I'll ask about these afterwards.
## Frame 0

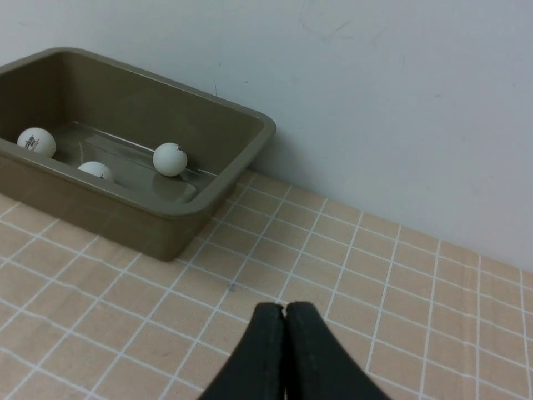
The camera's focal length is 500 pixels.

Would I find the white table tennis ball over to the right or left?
left
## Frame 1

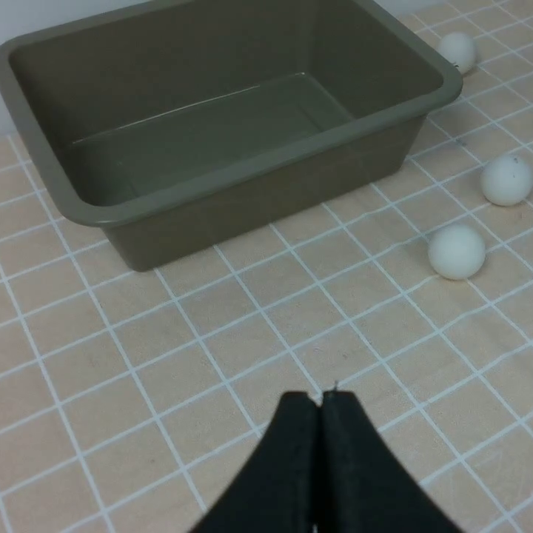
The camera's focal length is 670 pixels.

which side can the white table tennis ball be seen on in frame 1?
right
